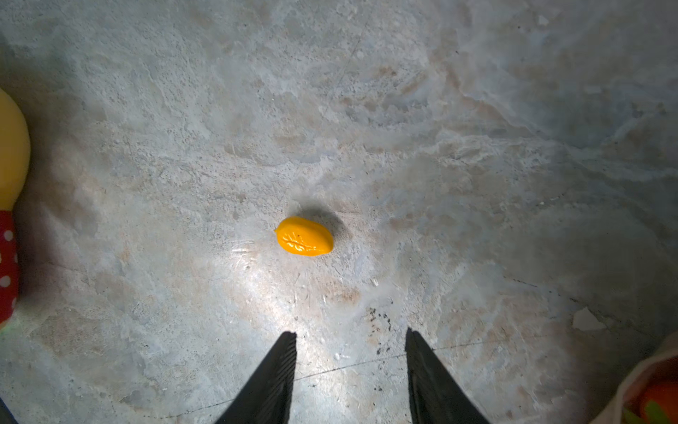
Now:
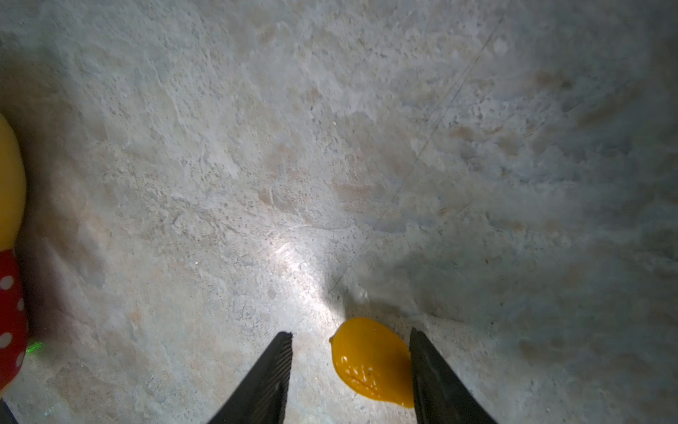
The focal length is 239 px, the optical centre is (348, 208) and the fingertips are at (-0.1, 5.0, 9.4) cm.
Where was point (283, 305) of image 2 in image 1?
[244, 223]
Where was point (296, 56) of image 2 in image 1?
[247, 61]
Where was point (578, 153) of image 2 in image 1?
[404, 107]
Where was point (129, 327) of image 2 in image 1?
[118, 265]
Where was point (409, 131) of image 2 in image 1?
[317, 101]
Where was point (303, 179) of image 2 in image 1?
[254, 135]
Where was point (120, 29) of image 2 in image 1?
[120, 44]
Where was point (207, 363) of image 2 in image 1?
[186, 280]
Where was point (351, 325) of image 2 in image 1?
[289, 220]
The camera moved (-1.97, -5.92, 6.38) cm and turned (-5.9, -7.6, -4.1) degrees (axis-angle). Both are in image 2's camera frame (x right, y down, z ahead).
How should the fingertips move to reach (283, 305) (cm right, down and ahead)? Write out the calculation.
Same point in image 1: (244, 223)
Lens distortion: small
Without the rotation = (244, 223) rotated by (5.9, 7.6, 4.1) degrees = (280, 192)
Parallax in y = 192 - 305 = -113 px
Pixels from centre = 192 - 208 = -16 px
Depth = (focal length · move down - pixels from centre · move ahead) / parallax = (239 · (-5.92) - (-16) · 6.38) / (-113) = (-1414.88 - (-102.08)) / (-113) = -1312.8 / (-113) = 11.6 cm
Right of the camera ≈ -3.1 cm
Down from the camera ≈ 4.4 cm
From the fingertips = (right, down, depth) - fingertips = (-3.1, 4.4, 11.6) - (-0.1, 5.0, 9.4) = (-3.0, -0.6, 2.2) cm
Would the fingertips close on that exact spot? no
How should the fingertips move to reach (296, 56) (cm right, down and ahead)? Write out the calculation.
Same point in image 1: (247, 61)
Lens distortion: small, but non-square pixels can throw off triangulation
Estimated depth ≈ 10.6 cm
Right of the camera ≈ -2.3 cm
Down from the camera ≈ -6.3 cm
From the fingertips = (right, down, depth) - fingertips = (-2.3, -6.3, 10.6) - (-0.1, 5.0, 9.4) = (-2.2, -11.3, 1.2) cm
Would the fingertips close on that exact spot? no
